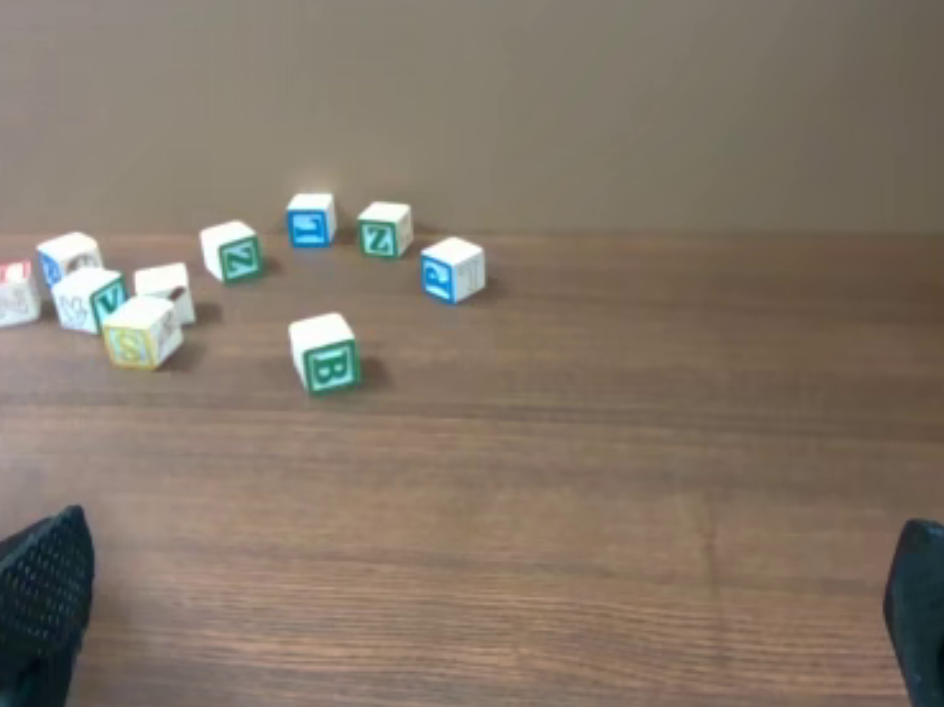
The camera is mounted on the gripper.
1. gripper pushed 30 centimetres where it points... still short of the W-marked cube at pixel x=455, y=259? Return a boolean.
True
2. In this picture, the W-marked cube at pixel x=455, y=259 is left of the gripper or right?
Left.
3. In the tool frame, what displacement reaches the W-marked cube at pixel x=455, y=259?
2.5 centimetres left / 14.9 centimetres down / 40.7 centimetres forward.
